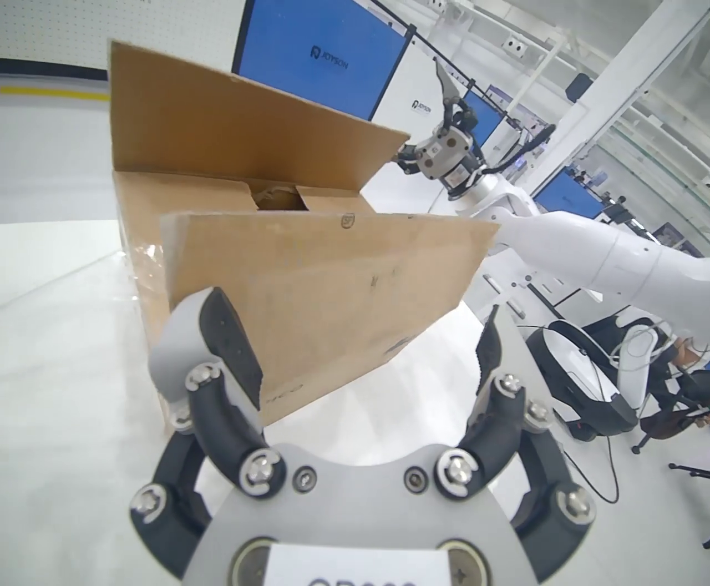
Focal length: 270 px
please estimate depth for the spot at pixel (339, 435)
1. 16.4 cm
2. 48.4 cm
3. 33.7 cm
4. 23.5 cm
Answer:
3. 33.7 cm
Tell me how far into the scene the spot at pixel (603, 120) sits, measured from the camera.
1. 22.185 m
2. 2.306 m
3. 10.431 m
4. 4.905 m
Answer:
4. 4.905 m
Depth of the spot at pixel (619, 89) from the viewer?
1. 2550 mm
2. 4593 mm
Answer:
2. 4593 mm
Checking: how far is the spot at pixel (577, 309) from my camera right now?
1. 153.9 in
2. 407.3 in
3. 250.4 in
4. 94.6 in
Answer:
4. 94.6 in
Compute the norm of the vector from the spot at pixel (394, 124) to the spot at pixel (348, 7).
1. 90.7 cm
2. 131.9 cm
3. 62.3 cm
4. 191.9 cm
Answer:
2. 131.9 cm
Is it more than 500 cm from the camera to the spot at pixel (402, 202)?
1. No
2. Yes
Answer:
1. No
